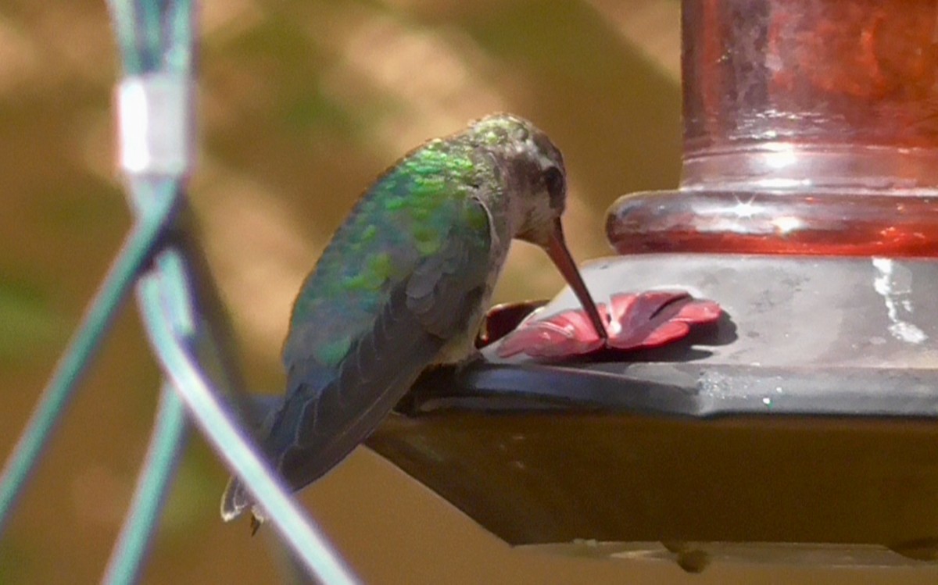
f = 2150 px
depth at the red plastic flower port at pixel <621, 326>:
32.7 centimeters
